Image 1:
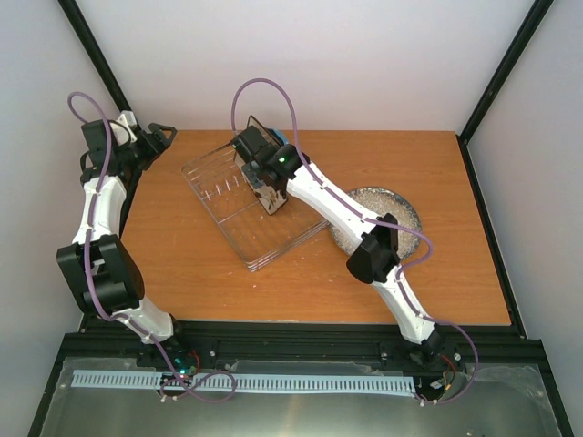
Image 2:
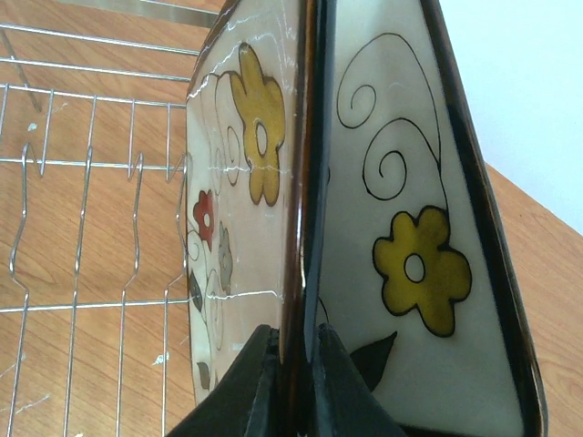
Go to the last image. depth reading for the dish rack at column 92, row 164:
12 inches
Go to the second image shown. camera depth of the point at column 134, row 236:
12 inches
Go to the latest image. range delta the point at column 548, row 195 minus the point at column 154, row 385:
7 inches
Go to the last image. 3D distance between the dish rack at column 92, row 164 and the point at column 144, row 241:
3 inches
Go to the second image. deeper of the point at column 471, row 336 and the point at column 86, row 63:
the point at column 86, row 63
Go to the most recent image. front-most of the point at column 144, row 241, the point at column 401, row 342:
the point at column 401, row 342
